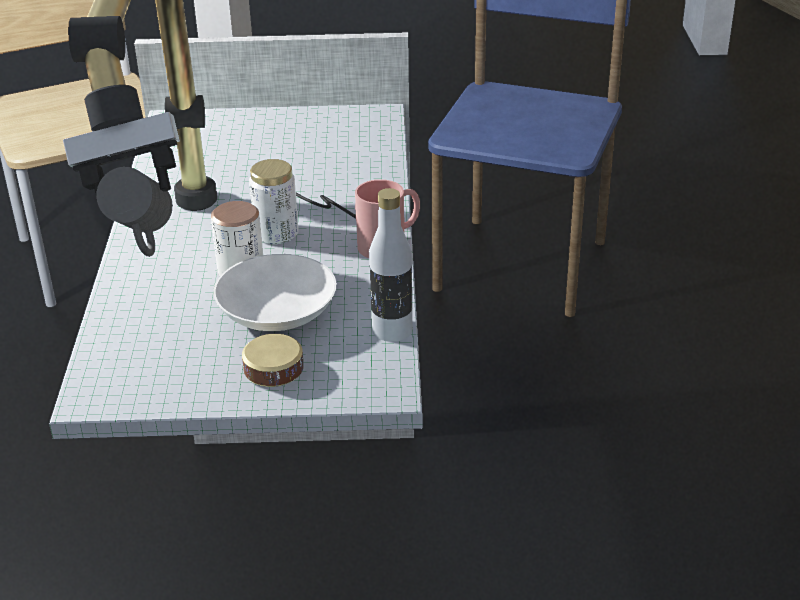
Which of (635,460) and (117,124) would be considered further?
(635,460)

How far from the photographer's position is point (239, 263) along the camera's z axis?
6.168 ft

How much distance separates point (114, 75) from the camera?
150.6 cm

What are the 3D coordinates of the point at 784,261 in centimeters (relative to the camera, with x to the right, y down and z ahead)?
(110.6, -11.1, 352.6)

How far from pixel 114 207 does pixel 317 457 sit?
1507mm

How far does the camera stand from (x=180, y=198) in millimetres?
2090

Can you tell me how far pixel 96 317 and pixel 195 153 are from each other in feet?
1.179

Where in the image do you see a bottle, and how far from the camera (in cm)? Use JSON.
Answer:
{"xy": [391, 273], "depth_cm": 171.8}

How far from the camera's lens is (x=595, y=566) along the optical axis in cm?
258.7

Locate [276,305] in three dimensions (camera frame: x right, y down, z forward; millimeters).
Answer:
(-187, 8, 1859)

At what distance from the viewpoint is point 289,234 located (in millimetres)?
2002

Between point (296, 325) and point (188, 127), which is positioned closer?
point (296, 325)

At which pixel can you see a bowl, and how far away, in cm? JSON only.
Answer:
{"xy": [275, 291], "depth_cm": 188.8}

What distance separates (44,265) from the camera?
332.7cm

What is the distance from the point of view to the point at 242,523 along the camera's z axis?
2708 mm

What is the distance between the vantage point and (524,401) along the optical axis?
3.034 m

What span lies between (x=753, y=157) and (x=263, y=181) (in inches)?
99.41

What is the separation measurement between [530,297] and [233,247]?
64.83 inches

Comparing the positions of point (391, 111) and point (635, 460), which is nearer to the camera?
point (391, 111)
